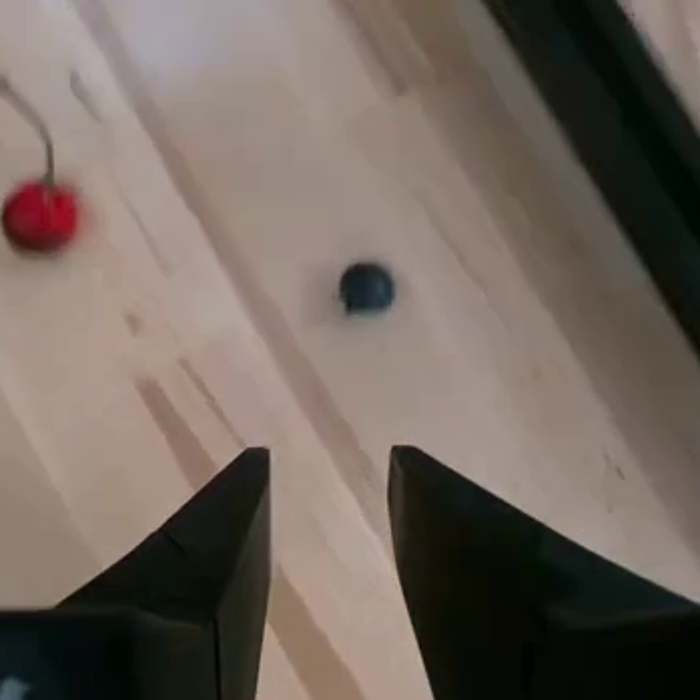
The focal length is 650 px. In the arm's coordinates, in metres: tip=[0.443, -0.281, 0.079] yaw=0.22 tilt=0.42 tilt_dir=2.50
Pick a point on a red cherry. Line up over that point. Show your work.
Red cherry: at (39, 215)
Going straight down, the gripper lands at: (386, 416)
Gap right in the image ≈ -0.100 m
Gap up in the image ≈ 0.058 m
Image right, in the arm's axes = (cos(yaw), sin(yaw)) = (cos(0.22), sin(0.22)) = (0.976, 0.218)
Image up, in the arm's axes = (-sin(yaw), cos(yaw)) = (-0.218, 0.976)
Move = gap right × image right + gap up × image up = -0.100 × (0.976, 0.218) + 0.058 × (-0.218, 0.976) = (-0.110, 0.035) m
New position = tip + move = (0.443, -0.281) + (-0.110, 0.035) = (0.333, -0.246) m
Length of the move = √((-0.110)² + 0.035²) = 0.115 m
Lined up to begin with (within 0.02 m)? 0.115 ≥ 0.02, so no
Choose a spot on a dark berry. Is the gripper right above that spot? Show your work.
Dark berry: at (368, 291)
Going straight down, the gripper lands at: (386, 416)
Gap right in the image ≈ -0.004 m
Gap up in the image ≈ 0.034 m
Image right, in the arm's axes = (cos(yaw), sin(yaw)) = (cos(0.22), sin(0.22)) = (0.976, 0.218)
Image up, in the arm's axes = (-sin(yaw), cos(yaw)) = (-0.218, 0.976)
Move = gap right × image right + gap up × image up = -0.004 × (0.976, 0.218) + 0.034 × (-0.218, 0.976) = (-0.011, 0.032) m
New position = tip + move = (0.443, -0.281) + (-0.011, 0.032) = (0.432, -0.249) m
Length of the move = √((-0.011)² + 0.032²) = 0.034 m
Lined up (within 0.02 m)? 0.034 ≥ 0.02, so no
